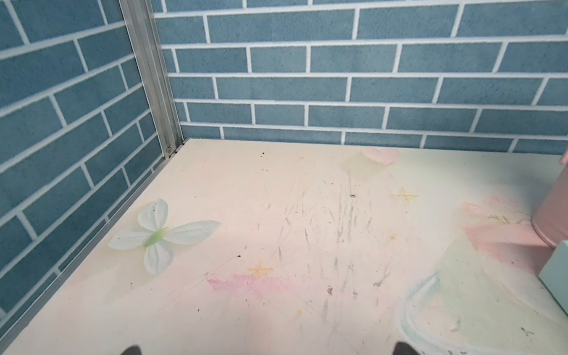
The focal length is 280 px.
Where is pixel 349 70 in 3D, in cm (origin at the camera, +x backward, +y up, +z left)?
(-44.3, 14.9, -9.7)

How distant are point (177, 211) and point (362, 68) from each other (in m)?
0.327

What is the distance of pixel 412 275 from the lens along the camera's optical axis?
10.23 inches

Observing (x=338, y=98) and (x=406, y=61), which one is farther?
(x=338, y=98)

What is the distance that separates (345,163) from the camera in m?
0.416

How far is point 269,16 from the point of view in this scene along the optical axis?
1.382 feet

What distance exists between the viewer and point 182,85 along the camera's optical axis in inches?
19.54

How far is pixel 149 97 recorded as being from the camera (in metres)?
0.479

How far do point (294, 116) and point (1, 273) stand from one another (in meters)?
0.422

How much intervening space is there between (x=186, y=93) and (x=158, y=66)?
0.202 feet

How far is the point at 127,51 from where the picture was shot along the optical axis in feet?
1.403

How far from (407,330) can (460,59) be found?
0.356m

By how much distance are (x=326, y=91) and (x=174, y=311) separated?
0.367 m

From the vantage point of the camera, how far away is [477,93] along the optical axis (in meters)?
0.432

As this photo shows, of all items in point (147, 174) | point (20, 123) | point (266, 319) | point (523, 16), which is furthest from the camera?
point (147, 174)

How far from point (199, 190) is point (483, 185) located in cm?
35.9

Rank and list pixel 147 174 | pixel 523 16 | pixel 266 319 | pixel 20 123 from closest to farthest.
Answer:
pixel 266 319
pixel 20 123
pixel 523 16
pixel 147 174

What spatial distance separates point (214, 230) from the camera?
31.0 cm

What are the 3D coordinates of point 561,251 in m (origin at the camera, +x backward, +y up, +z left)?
(-0.231, -0.054, -0.213)

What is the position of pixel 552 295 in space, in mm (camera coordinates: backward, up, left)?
(-239, -89, -215)

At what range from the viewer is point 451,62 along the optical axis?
41.7 centimetres

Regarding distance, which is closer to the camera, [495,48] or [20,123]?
[20,123]

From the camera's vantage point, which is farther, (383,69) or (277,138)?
(277,138)
